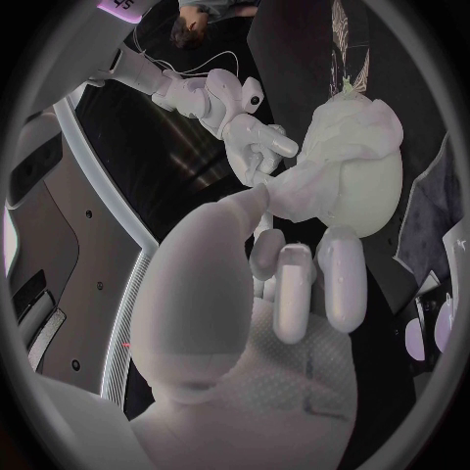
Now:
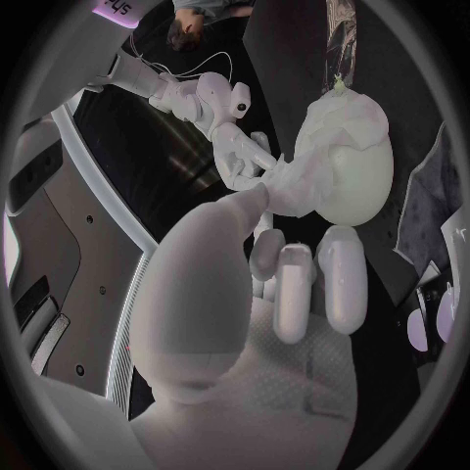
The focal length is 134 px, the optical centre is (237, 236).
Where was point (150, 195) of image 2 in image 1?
[150, 192]
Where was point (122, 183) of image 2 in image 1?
[123, 179]
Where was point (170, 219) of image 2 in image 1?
[170, 217]
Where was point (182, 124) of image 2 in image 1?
[185, 122]
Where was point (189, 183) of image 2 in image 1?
[189, 181]
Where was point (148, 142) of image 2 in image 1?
[149, 139]
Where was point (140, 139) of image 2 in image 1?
[141, 135]
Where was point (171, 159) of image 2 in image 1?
[172, 156]
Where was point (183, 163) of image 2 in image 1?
[184, 161]
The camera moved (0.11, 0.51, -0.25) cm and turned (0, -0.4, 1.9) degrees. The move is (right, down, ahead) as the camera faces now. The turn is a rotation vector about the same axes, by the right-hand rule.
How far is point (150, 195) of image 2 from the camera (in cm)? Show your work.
Same point in image 1: (150, 192)
Lens distortion: too large to triangulate
Estimated depth ≈ 111.4 cm
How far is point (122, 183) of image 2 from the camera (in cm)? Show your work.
Same point in image 1: (123, 179)
Lens distortion: too large to triangulate
Estimated depth ≈ 98.4 cm
